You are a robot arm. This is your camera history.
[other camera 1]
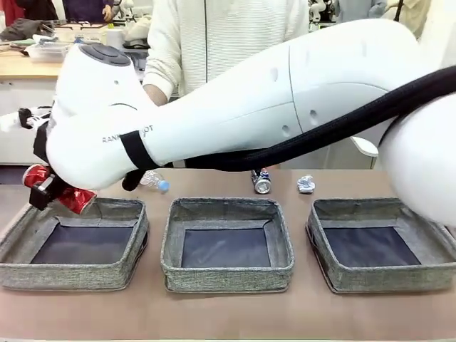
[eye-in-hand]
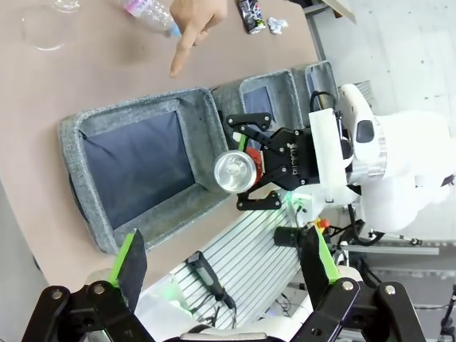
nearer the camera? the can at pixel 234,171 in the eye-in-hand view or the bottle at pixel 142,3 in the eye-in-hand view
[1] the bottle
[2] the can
[2] the can
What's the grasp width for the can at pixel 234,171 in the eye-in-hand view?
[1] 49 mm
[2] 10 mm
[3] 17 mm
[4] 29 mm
[1] 49 mm
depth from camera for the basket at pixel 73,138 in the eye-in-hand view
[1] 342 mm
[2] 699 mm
[1] 342 mm
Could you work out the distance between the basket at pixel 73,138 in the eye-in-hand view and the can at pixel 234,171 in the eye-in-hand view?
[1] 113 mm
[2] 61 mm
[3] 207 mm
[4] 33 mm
[3] 207 mm
